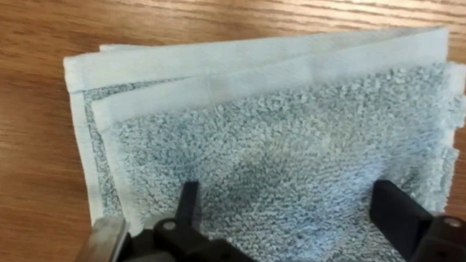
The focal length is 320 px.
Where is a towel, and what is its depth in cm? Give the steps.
Pixel: (269, 135)
Opposite edges: (83, 167), (453, 146)
Apparent size = √((453 - 83)² + (167 - 146)²) = 371 px
Physical size ≈ 18.9 cm
Depth = focal length × physical size / apparent size = 320 × 18.9 / 371 = 16.3 cm
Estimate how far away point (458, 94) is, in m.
0.154
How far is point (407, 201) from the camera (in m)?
0.135
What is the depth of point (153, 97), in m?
0.158
